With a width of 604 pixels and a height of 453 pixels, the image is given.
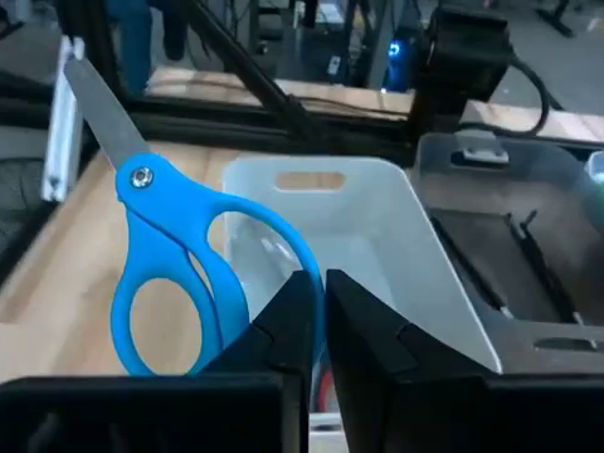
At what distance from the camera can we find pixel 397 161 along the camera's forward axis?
0.46 metres

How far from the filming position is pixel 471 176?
0.40m

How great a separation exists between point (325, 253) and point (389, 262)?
2.12 inches

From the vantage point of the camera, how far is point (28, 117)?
1.484ft

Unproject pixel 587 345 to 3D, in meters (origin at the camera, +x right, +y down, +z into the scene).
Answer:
(0.166, 0.069, 0.243)

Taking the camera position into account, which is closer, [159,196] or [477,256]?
[159,196]

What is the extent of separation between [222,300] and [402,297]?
0.23m

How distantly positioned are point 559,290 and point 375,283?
155 mm

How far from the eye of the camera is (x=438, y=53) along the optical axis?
0.37 metres

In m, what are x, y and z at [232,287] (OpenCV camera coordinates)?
(-0.018, 0.016, 0.107)

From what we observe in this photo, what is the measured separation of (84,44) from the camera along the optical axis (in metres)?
0.38

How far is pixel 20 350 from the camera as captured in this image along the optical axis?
0.26 metres

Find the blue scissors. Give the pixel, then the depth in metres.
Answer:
[263, 283], 0.320 metres

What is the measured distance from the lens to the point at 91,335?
27.8cm

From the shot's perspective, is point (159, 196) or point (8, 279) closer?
point (159, 196)

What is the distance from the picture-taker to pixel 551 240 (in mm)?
372

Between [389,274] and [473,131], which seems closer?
[389,274]

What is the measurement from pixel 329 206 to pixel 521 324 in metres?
0.17
